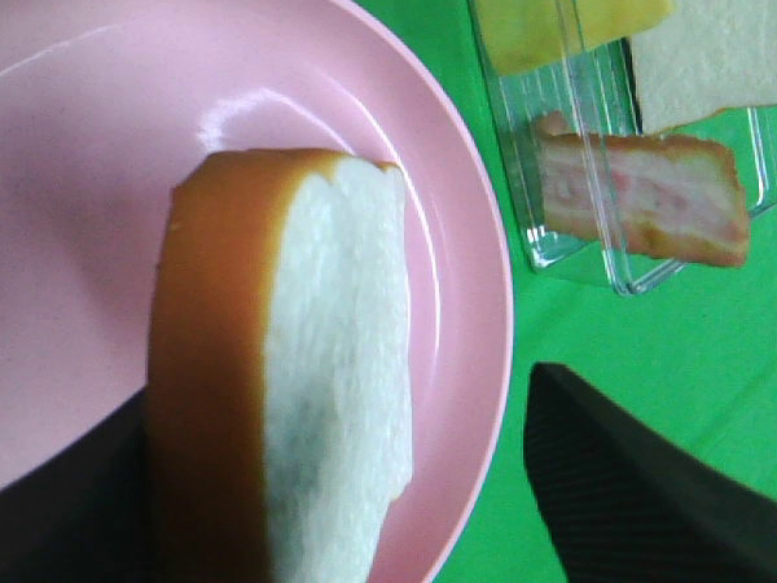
Operator: Which side should I shove the pink plate located at (99,74) from, left or right, so it slides out of the frame across the more distant side edge?
(A) left
(B) right
Robot: A
Operator: Which way should the gripper drift, right or left, to steer clear of the reddish bacon strip located at (680,194)?
(A) left
(B) right
Robot: A
Operator: Starting from the centre of the picture, which direction leads away from the pink plate located at (99,74), right or left?
(A) right
(B) left
Robot: A
